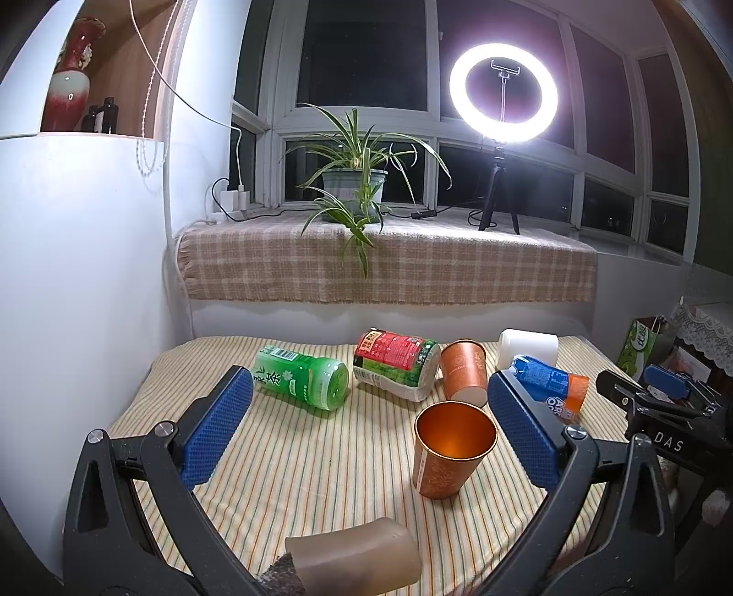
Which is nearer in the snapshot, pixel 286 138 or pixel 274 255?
pixel 274 255

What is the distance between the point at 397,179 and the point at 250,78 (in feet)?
2.59

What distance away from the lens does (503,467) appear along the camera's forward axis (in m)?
0.24

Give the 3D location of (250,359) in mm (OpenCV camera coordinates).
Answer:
(-189, 111, 420)

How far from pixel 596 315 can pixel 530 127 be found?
1.620 feet

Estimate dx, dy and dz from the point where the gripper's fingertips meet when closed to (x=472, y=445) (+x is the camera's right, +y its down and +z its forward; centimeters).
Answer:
(9.8, 11.1, 9.3)

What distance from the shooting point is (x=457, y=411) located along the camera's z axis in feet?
0.77

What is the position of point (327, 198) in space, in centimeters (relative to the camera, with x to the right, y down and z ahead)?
(-6.1, -14.2, 41.7)

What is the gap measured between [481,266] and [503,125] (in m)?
0.33

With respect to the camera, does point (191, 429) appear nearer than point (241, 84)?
Yes

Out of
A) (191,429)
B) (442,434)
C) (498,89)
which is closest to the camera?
(191,429)

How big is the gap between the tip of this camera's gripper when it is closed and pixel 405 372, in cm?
20.3

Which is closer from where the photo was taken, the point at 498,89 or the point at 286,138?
the point at 498,89

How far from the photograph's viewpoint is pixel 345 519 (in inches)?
7.42

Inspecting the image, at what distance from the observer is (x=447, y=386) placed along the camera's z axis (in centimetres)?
33.8

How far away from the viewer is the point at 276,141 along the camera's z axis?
103.6cm

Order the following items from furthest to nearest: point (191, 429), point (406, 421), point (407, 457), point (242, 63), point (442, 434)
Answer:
point (242, 63), point (406, 421), point (407, 457), point (442, 434), point (191, 429)

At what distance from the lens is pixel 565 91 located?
976mm

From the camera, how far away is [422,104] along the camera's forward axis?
102.2cm

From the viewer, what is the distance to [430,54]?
0.91 meters

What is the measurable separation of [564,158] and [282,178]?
4.624 feet

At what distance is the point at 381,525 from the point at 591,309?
0.68 m

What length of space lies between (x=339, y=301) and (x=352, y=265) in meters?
0.07

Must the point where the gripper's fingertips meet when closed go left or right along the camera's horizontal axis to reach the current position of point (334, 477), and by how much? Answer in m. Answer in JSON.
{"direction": "left", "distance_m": 0.033}

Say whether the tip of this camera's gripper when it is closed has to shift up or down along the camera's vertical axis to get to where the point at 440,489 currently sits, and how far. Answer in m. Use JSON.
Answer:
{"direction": "down", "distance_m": 0.143}

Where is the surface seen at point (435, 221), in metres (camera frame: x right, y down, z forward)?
(0.159, -0.161, 0.637)

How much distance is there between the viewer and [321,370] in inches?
12.40
